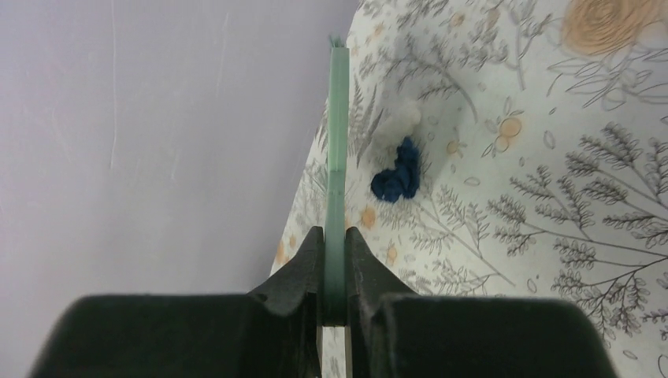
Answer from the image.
Depth-wise, point <173, 85> exceeds point <298, 355> by 30.8 cm.
Between point <587, 235> and point <181, 287>, the lens is nearest to point <587, 235>.
Point <637, 168> and point <232, 209> differ in depth, and the closer of them is point <637, 168>.
The z-distance from the camera to point <32, 273> is 42.5 cm.
The Euclidean distance from point <232, 209> to point <32, 273> measures 25.5 cm.
